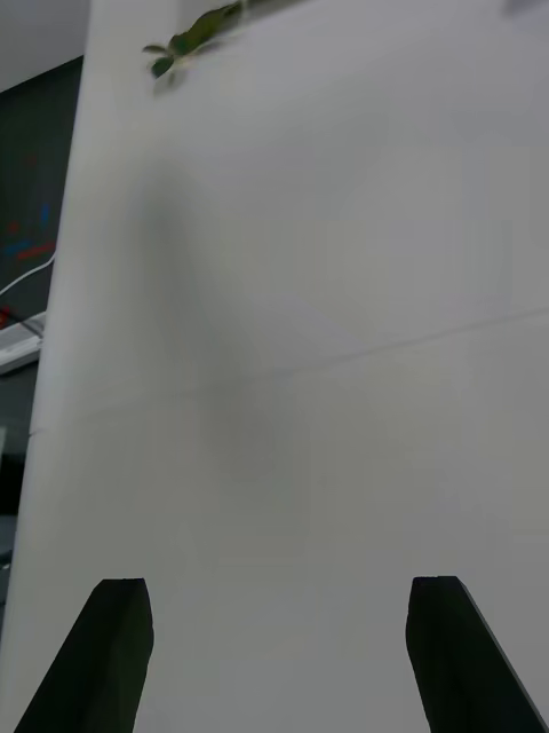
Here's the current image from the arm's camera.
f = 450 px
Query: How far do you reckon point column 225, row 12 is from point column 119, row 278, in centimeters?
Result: 39.4 cm or so.
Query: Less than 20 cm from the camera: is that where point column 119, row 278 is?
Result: No.
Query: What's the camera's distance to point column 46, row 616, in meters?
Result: I'd estimate 0.319 m.
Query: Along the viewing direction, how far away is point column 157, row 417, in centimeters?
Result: It's roughly 35.6 cm from the lens.
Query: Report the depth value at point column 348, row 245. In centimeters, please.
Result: That's 36.5 cm.
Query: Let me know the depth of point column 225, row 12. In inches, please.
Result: Estimated at 22.1 in.
